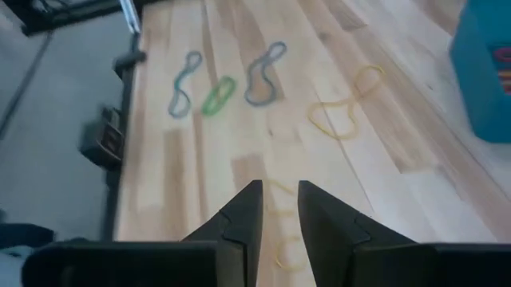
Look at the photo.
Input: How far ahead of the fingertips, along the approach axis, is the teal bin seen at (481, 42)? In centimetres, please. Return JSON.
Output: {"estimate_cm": 19.7}
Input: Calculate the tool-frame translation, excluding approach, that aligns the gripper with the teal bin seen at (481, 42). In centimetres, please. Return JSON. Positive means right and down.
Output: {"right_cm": 22.7, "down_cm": -6.2}
